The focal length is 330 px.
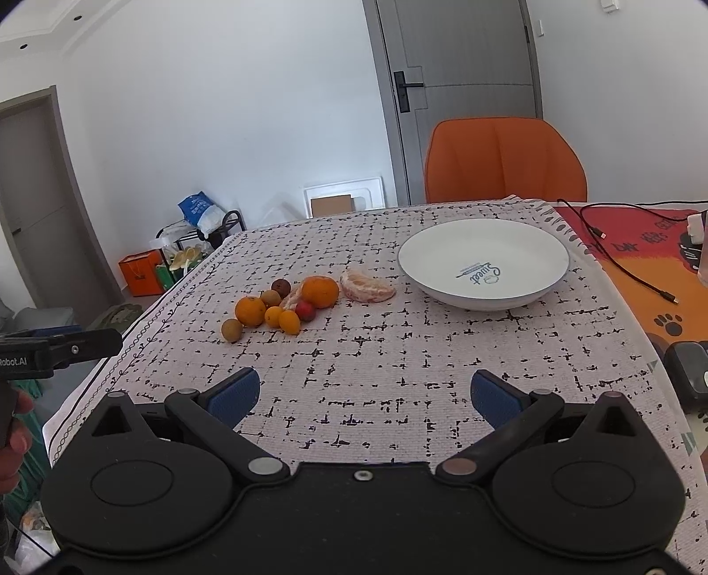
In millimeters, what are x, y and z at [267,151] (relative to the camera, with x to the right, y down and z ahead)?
(-582, -846, 1802)

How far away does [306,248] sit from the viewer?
56.0cm

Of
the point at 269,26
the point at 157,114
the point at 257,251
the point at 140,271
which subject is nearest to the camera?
the point at 257,251

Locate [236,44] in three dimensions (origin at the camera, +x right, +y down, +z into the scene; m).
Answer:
(-0.754, -1.466, 1.431)

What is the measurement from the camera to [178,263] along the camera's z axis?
6.655 feet

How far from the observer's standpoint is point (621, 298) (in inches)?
11.16

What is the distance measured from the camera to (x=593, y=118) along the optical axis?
95.6 centimetres

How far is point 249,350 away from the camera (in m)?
0.347

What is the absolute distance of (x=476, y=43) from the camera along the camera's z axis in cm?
131.1

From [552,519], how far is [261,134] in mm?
2073

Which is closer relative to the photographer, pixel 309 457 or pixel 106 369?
pixel 309 457

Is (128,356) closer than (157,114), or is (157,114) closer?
(128,356)

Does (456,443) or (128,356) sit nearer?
(456,443)

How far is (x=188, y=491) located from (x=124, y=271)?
2.970 m

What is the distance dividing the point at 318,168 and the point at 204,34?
1.210 meters

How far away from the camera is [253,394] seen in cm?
11.7

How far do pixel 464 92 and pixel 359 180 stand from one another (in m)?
0.791

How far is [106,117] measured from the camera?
5.458ft

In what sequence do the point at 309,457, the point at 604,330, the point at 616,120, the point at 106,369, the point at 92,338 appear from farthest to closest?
the point at 616,120, the point at 106,369, the point at 604,330, the point at 309,457, the point at 92,338

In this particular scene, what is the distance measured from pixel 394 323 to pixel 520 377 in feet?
0.471

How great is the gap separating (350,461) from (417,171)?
1760 millimetres

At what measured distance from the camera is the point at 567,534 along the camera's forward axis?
33 mm

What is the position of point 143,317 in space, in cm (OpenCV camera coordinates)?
(-36.5, 4.2, 45.7)
